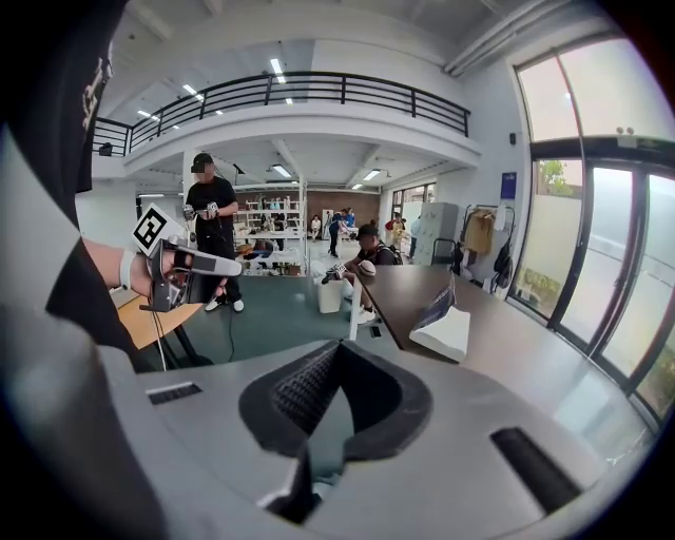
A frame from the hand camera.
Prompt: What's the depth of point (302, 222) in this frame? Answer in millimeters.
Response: 2552 millimeters.

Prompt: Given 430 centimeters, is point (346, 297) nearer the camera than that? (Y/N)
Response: Y.

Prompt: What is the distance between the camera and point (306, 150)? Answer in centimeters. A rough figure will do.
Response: 337 centimeters.

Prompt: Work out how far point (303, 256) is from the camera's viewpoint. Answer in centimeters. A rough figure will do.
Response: 282 centimeters.

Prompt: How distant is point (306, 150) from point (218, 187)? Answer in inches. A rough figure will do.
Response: 116 inches.

